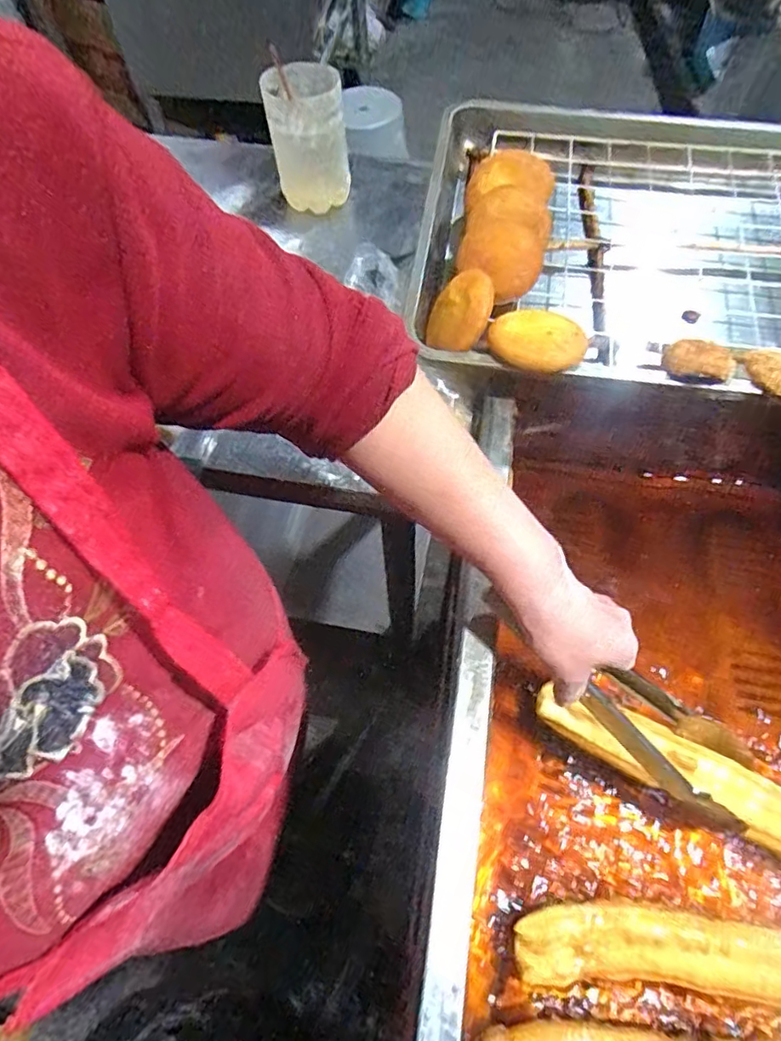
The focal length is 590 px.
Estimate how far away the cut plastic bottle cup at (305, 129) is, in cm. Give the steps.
Edges: (294, 62), (326, 214)
True span ≈ 20.2 cm
Span in pixels = sqrt((326 - 294)^2 + (214 - 62)^2) = 155 px
Depth = focal length * true span / span in pixels = 590 * 20.2 / 155 = 76.9 cm
